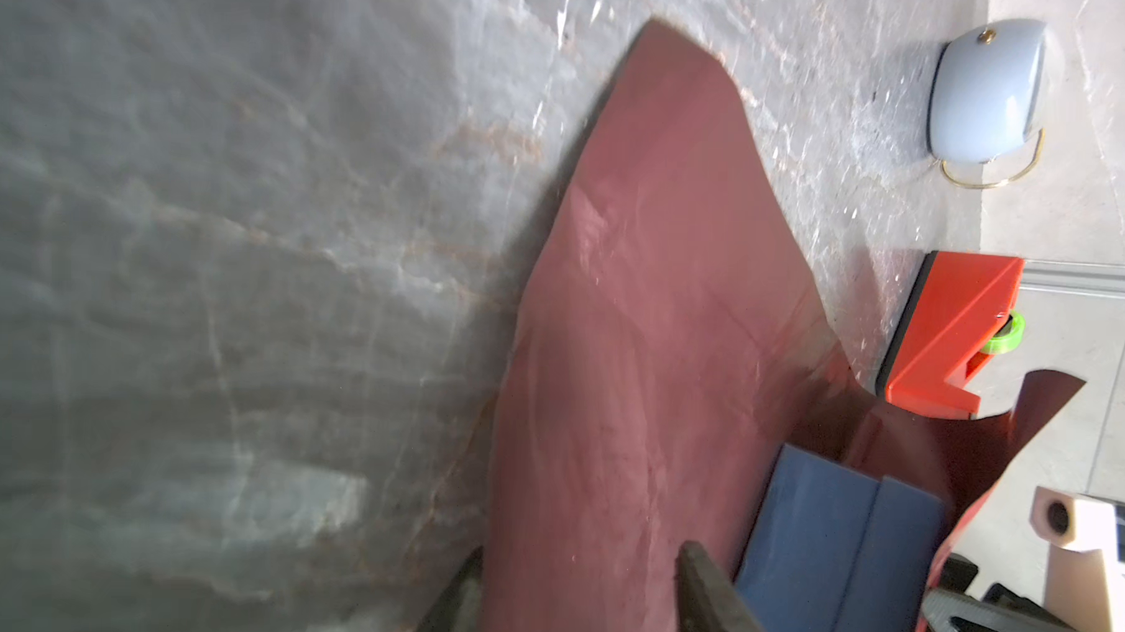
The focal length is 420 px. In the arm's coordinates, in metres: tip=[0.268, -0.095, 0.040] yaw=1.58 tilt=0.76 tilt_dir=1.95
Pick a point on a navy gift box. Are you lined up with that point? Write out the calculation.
Navy gift box: at (831, 549)
Going straight down, the gripper lands at: (511, 513)
Error right in the image ≈ 0.164 m
Error up in the image ≈ -0.076 m
Image right, in the arm's axes = (cos(yaw), sin(yaw)) = (cos(1.58), sin(1.58)) = (-0.009, 1.000)
Image up, in the arm's axes = (-sin(yaw), cos(yaw)) = (-1.000, -0.009)
Move = error right · image right + error up · image up = 0.164 · (-0.009, 1.000) + (-0.076) · (-1.000, -0.009) = (0.075, 0.165) m
Target = tip + move = (0.268, -0.095) + (0.075, 0.165) = (0.343, 0.070) m
Length of the move = √(0.075² + 0.165²) = 0.181 m
Lined up (within 0.02 m)? 0.181 ≥ 0.02, so no
